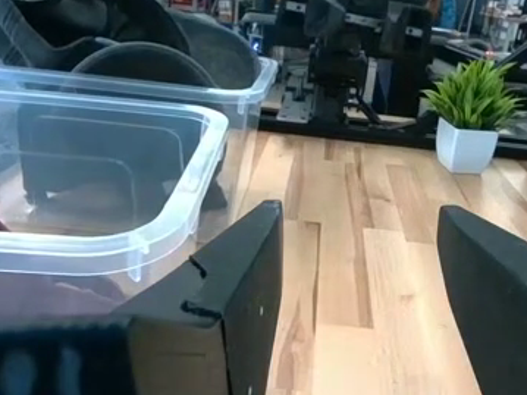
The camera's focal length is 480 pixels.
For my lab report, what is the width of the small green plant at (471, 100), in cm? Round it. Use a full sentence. The small green plant at (471, 100) is roughly 9 centimeters across.
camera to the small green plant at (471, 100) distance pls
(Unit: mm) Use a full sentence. Along the camera's viewing axis, the small green plant at (471, 100) is 650 millimeters out.
